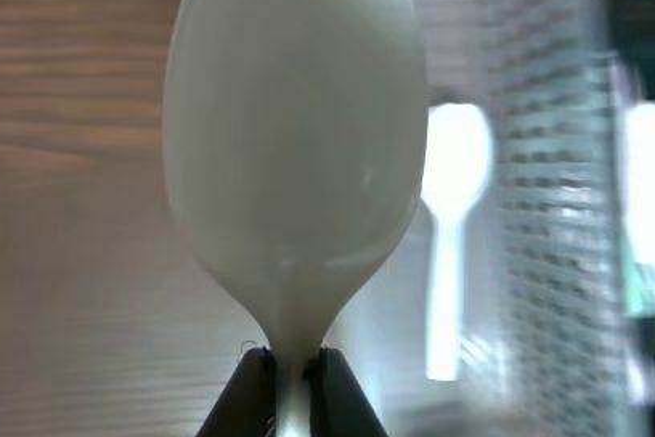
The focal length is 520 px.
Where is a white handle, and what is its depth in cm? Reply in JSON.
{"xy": [445, 312], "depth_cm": 32.7}
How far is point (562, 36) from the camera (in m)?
0.253
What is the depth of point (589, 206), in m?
0.271
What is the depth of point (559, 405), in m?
0.311
